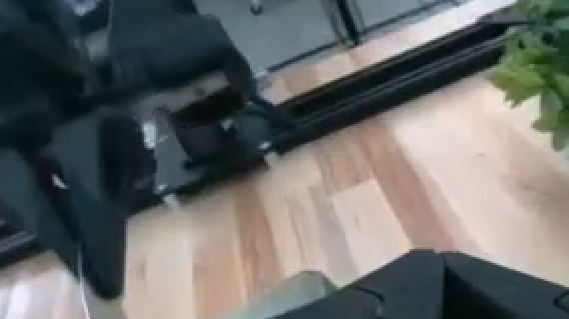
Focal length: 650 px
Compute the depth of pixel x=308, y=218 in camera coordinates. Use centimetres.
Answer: approx. 56.2 cm
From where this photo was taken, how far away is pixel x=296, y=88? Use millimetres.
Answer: approx. 765 mm
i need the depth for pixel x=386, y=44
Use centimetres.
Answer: approx. 78.2 cm
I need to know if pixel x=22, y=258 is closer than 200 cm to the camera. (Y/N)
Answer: Y
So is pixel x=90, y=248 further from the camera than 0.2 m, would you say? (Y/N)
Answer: Y
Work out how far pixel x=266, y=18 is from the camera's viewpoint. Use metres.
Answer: approx. 3.449 m
